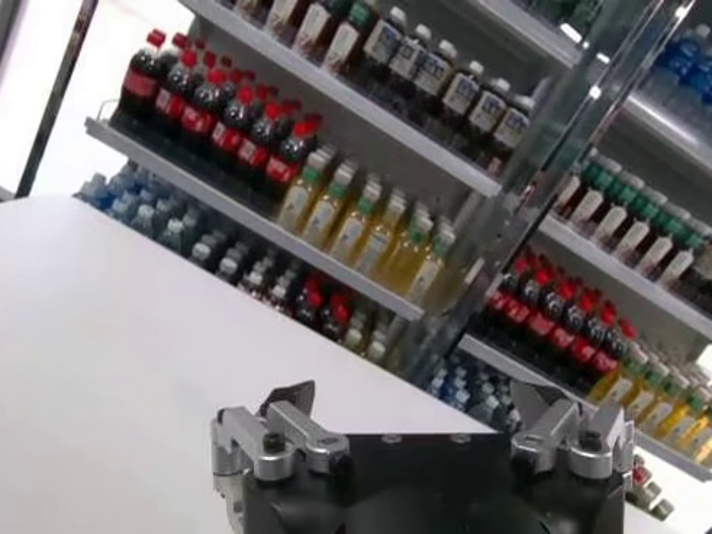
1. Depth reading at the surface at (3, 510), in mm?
approximately 281 mm
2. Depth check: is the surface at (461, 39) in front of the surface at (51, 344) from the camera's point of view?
no
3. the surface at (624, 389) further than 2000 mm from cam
no
